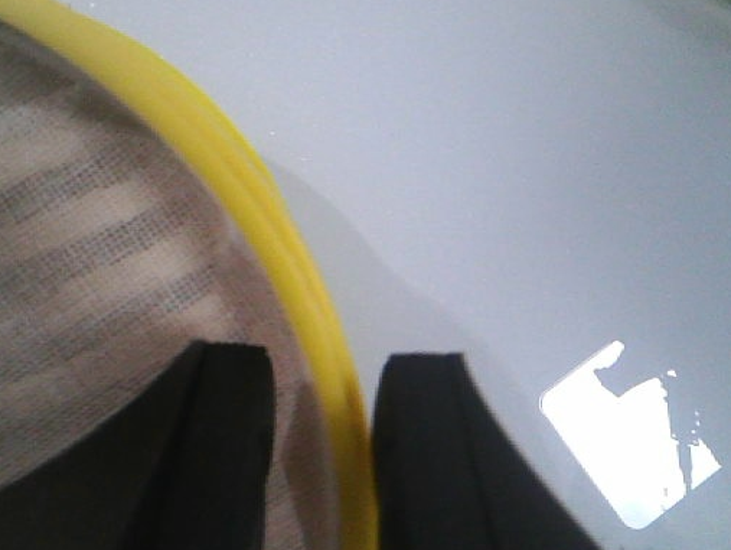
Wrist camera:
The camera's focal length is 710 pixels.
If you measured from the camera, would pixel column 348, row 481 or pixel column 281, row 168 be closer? pixel column 348, row 481
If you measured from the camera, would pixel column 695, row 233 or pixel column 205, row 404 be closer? pixel column 205, row 404
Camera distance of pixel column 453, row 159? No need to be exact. 246 mm
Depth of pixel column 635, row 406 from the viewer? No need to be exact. 243 mm
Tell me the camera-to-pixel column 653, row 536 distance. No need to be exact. 240 mm
